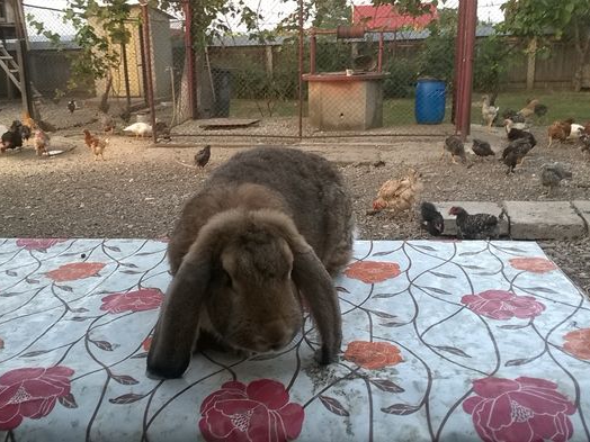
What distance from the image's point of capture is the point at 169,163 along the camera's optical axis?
389 inches

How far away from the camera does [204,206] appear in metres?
2.77

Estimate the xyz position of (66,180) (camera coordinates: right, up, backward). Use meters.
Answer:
(-3.56, 0.63, -8.93)

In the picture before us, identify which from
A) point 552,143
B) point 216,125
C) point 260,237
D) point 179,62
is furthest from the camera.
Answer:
point 179,62

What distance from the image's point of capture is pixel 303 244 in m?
2.37

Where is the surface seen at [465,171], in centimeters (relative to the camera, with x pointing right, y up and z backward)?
(260, 76, -888)

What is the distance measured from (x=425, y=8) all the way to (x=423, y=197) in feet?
20.4

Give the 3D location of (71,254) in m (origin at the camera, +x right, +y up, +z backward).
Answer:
(-1.63, -0.25, -4.17)

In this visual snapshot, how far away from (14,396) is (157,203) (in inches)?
206

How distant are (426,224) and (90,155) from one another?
7213mm

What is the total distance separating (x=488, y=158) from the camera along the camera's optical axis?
31.9ft

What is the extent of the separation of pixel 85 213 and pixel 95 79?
8904 millimetres

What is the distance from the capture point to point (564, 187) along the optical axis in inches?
306

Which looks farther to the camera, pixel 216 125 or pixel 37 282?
pixel 216 125

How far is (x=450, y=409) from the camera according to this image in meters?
2.34

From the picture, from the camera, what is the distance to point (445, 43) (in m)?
15.6

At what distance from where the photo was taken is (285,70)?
617 inches

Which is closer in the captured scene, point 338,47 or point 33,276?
point 33,276

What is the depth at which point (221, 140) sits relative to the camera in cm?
1162

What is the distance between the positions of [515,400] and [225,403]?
1.18m

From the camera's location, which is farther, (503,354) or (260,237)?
(503,354)

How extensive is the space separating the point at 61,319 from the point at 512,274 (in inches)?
107

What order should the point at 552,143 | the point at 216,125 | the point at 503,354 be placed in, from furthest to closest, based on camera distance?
the point at 216,125, the point at 552,143, the point at 503,354
